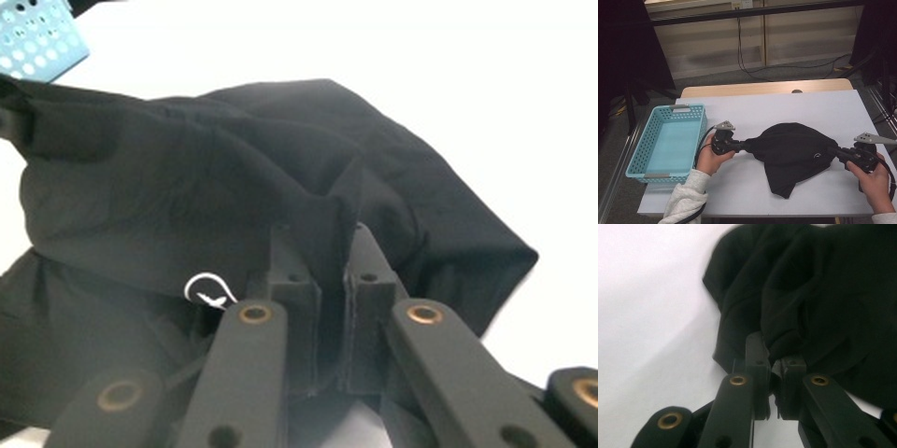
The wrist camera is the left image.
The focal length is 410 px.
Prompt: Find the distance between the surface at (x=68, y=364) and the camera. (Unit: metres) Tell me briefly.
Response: Measured from the camera, the surface at (x=68, y=364) is 0.167 m away.

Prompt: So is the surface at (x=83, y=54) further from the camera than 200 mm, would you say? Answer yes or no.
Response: yes

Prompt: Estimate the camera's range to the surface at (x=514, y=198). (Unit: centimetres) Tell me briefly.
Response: The surface at (x=514, y=198) has a depth from the camera of 18.9 cm.

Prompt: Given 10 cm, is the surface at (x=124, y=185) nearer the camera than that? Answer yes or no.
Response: no

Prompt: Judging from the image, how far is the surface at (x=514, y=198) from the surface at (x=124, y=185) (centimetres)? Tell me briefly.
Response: As the crow flies, the surface at (x=514, y=198) to the surface at (x=124, y=185) is 17.6 cm.

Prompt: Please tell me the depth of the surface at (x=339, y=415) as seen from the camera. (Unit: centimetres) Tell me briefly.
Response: The range from the camera to the surface at (x=339, y=415) is 13.6 cm.

